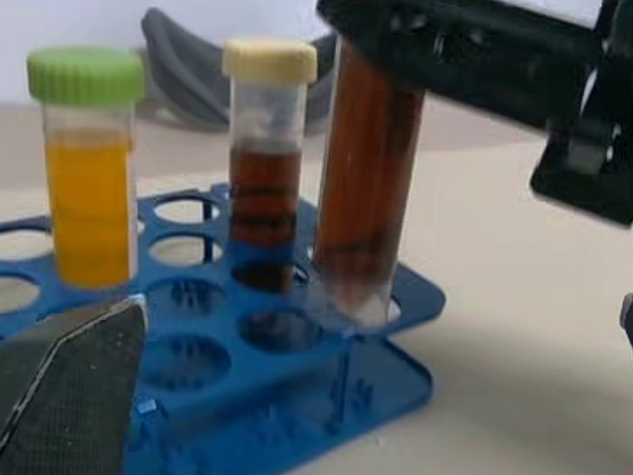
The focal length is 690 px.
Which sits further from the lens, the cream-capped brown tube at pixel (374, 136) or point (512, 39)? the cream-capped brown tube at pixel (374, 136)
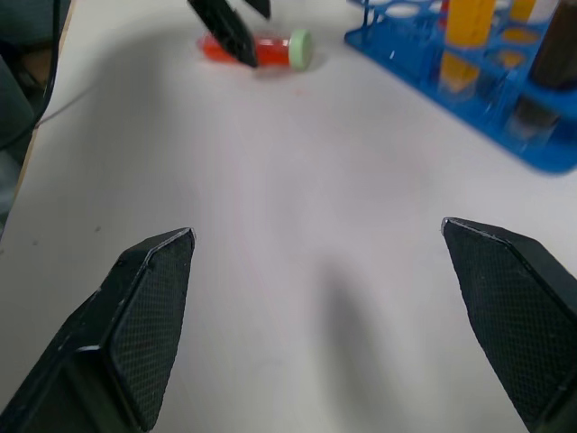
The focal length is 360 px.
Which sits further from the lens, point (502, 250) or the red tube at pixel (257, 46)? the red tube at pixel (257, 46)
